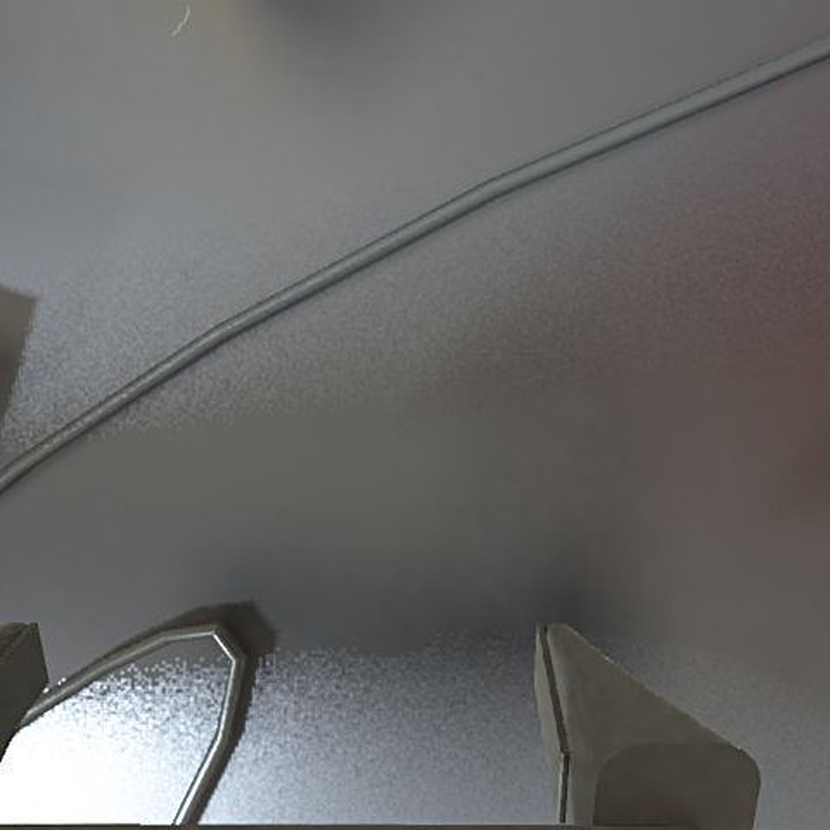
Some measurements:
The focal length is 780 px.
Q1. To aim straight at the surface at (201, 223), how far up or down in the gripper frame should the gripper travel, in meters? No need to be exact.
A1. 0.06 up

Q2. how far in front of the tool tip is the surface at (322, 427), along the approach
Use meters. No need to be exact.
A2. 0.04

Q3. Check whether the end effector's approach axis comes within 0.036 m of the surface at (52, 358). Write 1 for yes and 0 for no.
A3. 0

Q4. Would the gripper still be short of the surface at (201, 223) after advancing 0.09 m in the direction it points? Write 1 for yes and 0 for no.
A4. 0

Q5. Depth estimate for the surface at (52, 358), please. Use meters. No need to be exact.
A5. 0.17

